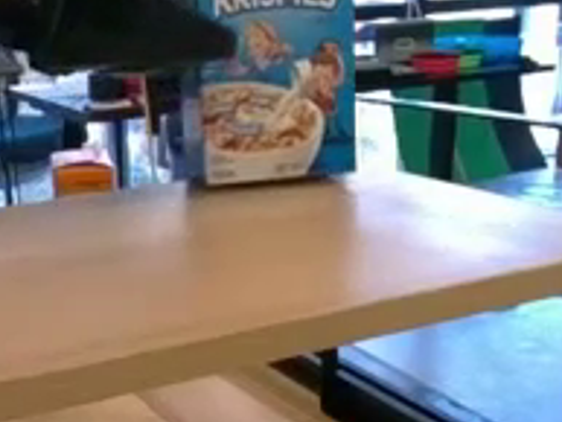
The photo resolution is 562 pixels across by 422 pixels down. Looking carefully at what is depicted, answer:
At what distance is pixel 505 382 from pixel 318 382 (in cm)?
241.9

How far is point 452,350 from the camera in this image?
315.6 centimetres

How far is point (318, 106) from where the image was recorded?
44.6 cm

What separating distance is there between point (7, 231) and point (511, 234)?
0.626ft

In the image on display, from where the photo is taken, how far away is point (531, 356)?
309.9 centimetres

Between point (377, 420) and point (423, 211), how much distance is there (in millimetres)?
167

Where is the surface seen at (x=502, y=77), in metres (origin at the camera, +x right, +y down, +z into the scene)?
(0.684, -0.417, 3.323)

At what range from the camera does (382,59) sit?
10.264 feet

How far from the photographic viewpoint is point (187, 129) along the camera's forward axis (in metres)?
0.444

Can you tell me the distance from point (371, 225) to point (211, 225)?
0.061 meters

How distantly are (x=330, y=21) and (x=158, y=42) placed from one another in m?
0.078

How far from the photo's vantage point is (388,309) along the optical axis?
0.971ft

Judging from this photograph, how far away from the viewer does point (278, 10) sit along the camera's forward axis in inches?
17.01

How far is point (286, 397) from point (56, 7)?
278 millimetres

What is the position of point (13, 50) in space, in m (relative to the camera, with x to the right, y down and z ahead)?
(-0.115, -0.069, 0.401)

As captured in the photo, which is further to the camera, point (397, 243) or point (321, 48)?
point (321, 48)

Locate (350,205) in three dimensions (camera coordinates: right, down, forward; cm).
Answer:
(2.7, -0.1, 41.1)

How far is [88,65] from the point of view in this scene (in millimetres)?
414

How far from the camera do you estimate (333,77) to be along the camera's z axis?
1.459 ft
